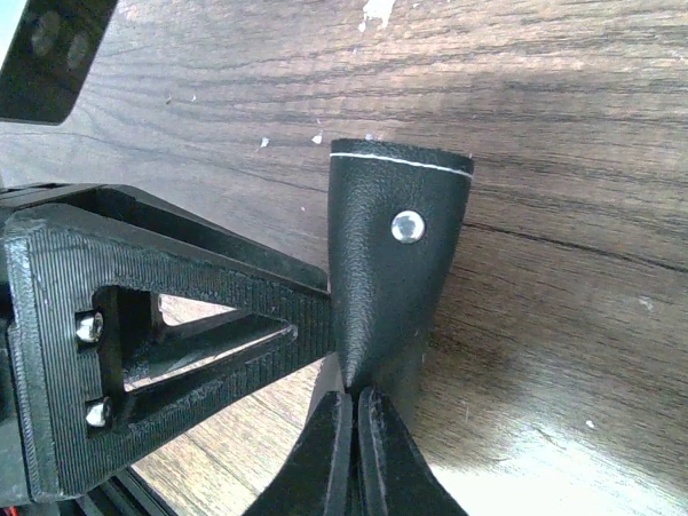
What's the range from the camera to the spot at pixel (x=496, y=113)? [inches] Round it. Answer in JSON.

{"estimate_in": 6}

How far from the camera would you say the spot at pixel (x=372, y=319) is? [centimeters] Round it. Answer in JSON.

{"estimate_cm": 9}

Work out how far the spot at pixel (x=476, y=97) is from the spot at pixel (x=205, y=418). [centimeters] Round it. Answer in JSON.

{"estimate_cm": 13}

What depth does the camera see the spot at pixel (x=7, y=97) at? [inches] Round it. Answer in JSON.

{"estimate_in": 4}

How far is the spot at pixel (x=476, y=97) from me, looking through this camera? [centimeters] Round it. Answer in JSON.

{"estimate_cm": 15}

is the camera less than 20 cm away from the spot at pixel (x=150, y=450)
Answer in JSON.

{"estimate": true}

